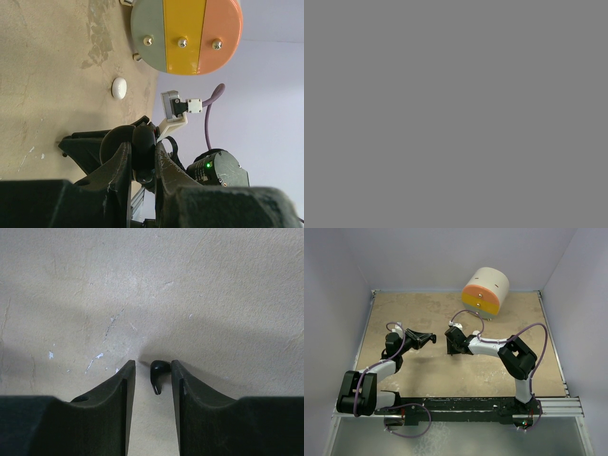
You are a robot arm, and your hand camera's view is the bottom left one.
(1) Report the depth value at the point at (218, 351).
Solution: 5.5 in
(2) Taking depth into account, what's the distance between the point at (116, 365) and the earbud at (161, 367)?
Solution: 1.7 in
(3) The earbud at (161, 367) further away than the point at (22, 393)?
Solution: no
